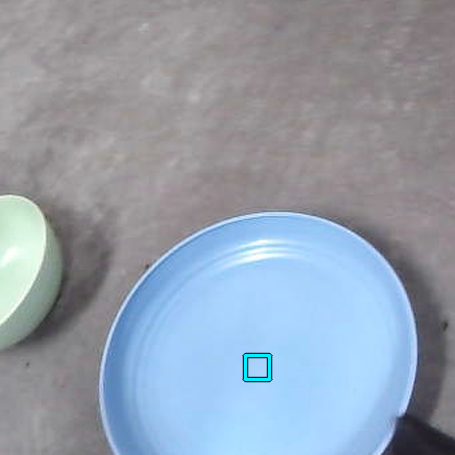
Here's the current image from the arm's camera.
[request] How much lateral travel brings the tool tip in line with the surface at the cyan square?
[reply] 0.054 meters to the right
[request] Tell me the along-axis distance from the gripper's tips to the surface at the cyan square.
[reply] 0.231 meters
